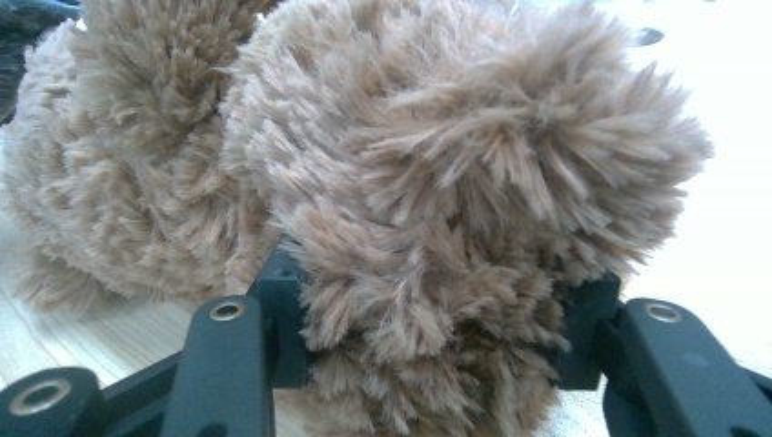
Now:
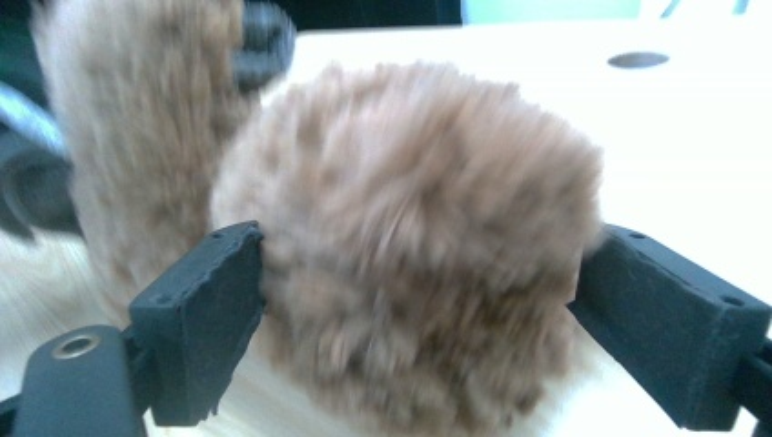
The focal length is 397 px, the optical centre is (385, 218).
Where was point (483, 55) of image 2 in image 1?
hidden
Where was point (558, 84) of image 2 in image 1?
hidden
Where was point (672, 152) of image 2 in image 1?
hidden
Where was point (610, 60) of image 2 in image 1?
hidden
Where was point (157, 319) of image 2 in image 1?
on the gripper
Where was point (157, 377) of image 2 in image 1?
on the gripper
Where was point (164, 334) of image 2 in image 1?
on the gripper
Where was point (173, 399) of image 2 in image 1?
on the gripper
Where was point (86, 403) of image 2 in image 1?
on the gripper
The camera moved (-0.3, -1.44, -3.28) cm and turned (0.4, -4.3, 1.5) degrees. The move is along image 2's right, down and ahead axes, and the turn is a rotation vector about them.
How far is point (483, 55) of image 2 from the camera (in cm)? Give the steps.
Match in image 1: hidden, so can't triangulate
Depth ≈ 43.0 cm
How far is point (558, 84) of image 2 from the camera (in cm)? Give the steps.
Match in image 1: hidden, so can't triangulate
Depth ≈ 34.3 cm
